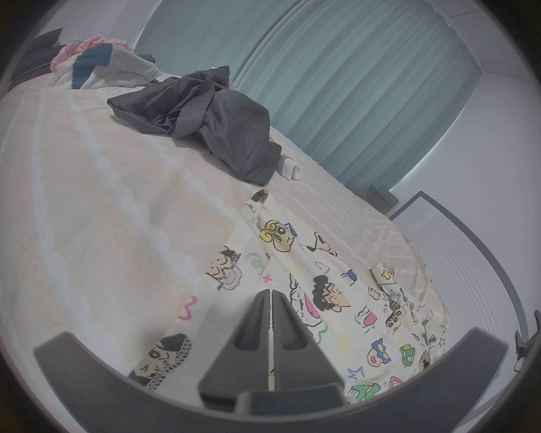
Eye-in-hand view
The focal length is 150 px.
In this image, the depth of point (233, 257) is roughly 12.1 centimetres.
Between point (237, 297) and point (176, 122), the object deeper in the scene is point (176, 122).
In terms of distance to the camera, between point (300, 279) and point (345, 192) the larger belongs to point (345, 192).
